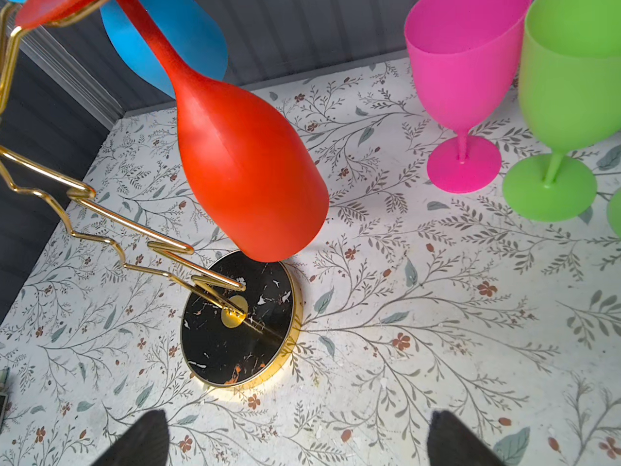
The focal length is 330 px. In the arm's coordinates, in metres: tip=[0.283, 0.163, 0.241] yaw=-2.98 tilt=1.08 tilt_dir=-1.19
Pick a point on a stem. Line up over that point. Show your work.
Stem: at (546, 182)
Spot straight below the gripper: (400, 453)
Offset right in the picture ≈ 0.175 m
Offset up in the picture ≈ 0.204 m
Picture right, in the arm's axes = (cos(yaw), sin(yaw)) = (cos(-2.98), sin(-2.98)) = (-0.987, -0.161)
Picture up, in the arm's axes = (-sin(yaw), cos(yaw)) = (0.161, -0.987)
Move = offset right * picture right + offset up * picture up = 0.175 * (-0.987, -0.161) + 0.204 * (0.161, -0.987) = (-0.140, -0.230) m
Goal = tip + move = (0.283, 0.163) + (-0.140, -0.230) = (0.143, -0.067) m
Length of the move = sqrt((-0.140)^2 + (-0.230)^2) = 0.269 m
Lined up already (within 0.02 m)? 0.269 >= 0.02, so no
